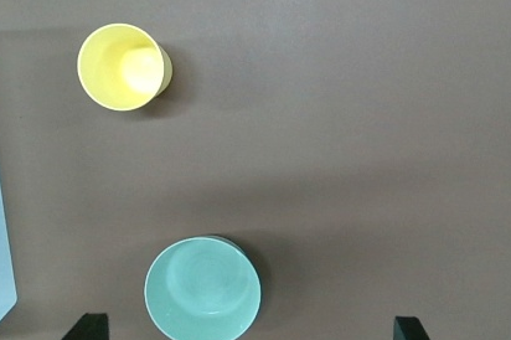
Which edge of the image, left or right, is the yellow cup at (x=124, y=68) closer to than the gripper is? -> Left.
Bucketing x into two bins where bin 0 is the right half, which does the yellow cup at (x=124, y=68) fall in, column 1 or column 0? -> Column 1.
